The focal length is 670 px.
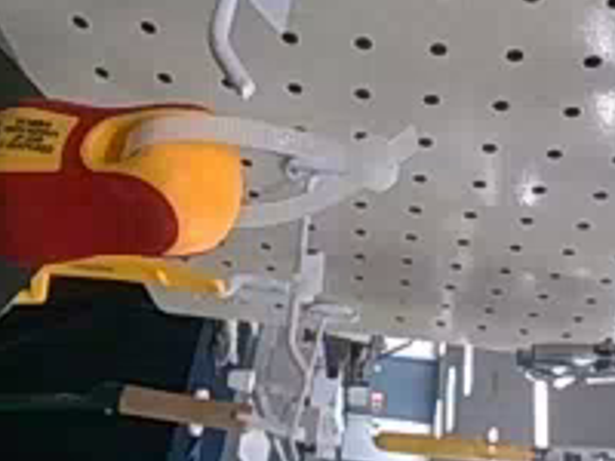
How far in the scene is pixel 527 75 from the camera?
25.5 cm

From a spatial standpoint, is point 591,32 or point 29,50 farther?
point 29,50

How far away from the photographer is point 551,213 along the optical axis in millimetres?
335

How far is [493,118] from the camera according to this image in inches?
10.99

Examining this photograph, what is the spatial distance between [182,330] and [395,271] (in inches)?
52.62

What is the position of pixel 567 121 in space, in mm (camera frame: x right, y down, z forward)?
(109, -46, 273)

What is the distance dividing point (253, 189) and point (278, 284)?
0.241ft

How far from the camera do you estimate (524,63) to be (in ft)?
0.820

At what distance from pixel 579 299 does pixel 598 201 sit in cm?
11.3

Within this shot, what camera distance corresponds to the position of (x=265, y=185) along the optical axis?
0.352 m

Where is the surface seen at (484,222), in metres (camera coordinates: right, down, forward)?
(0.094, -0.004, 0.352)

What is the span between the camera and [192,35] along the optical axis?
26.6 cm

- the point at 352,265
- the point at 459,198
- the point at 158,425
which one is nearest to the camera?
the point at 459,198

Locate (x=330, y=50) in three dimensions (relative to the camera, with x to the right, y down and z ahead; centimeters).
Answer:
(0.9, -7.1, 26.0)

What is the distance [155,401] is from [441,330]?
8.10 inches

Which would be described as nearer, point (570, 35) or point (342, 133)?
point (570, 35)

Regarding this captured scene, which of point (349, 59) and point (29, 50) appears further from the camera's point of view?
point (29, 50)

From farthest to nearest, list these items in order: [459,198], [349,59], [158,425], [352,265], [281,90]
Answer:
[158,425]
[352,265]
[459,198]
[281,90]
[349,59]

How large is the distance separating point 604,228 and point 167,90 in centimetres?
22.8

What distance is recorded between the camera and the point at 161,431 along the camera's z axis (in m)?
1.606

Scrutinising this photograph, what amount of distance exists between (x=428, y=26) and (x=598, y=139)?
0.315ft

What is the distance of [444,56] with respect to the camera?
0.254 metres

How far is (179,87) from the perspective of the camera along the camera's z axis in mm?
295
